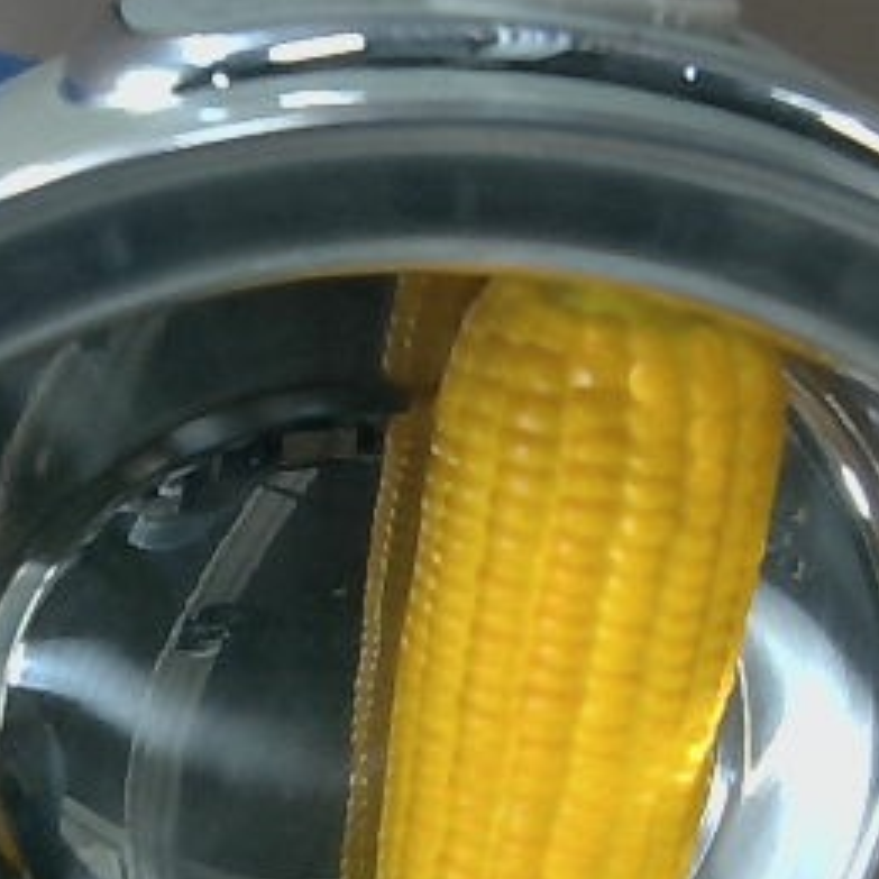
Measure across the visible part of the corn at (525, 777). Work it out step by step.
Actual size ~ 4.4 cm
Edge pixels: (389, 755), (702, 807)
Apparent size = sqrt((702 - 389)**2 + (807 - 755)**2) = 317 px
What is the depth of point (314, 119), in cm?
14.7
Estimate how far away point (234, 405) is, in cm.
24.2
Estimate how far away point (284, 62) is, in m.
0.157
